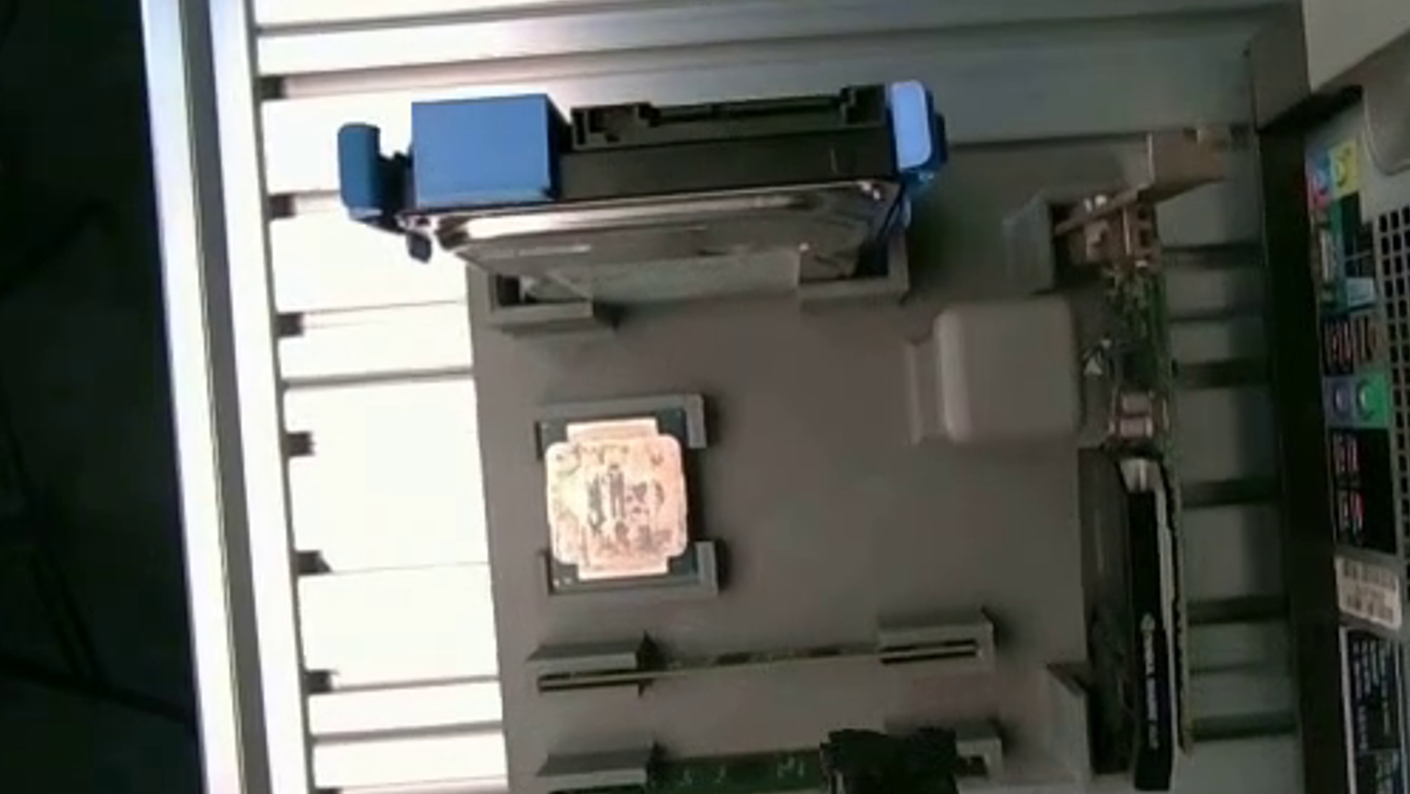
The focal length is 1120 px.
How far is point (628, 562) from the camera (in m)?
0.351
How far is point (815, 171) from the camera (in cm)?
21.9
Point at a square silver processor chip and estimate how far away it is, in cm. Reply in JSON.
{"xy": [614, 477], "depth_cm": 35.1}
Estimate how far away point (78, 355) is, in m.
1.182
